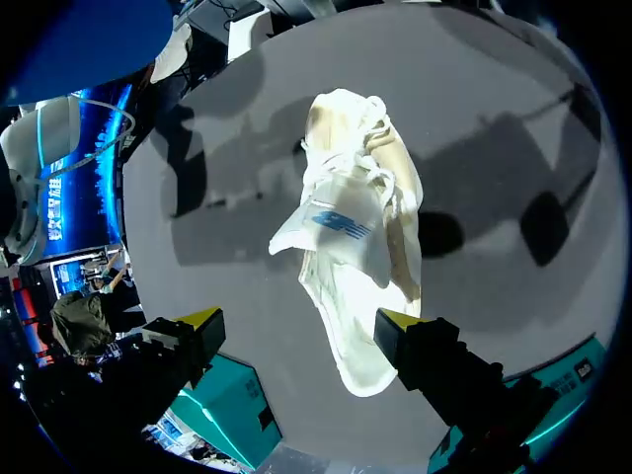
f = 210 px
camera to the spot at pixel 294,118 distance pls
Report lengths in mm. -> 246 millimeters.
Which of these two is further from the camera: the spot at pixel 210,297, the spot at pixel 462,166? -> The spot at pixel 210,297.
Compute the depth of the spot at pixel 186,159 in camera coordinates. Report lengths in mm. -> 353 millimeters.
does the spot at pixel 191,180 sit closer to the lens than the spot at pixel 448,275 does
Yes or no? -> No.
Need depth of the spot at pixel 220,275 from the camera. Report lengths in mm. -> 342 millimeters.
